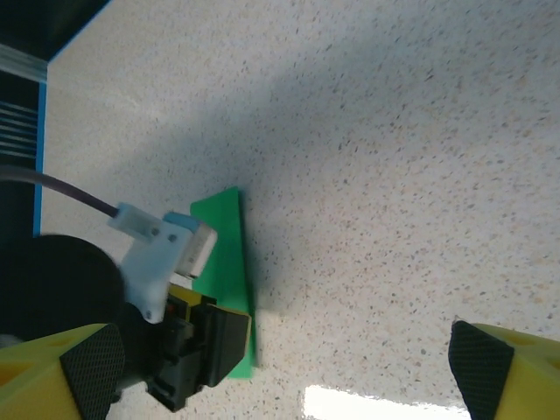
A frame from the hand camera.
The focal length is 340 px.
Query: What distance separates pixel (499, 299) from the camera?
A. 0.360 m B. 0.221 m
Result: B
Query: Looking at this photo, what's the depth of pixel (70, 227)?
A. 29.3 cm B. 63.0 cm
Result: B
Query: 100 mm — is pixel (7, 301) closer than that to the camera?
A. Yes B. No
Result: B
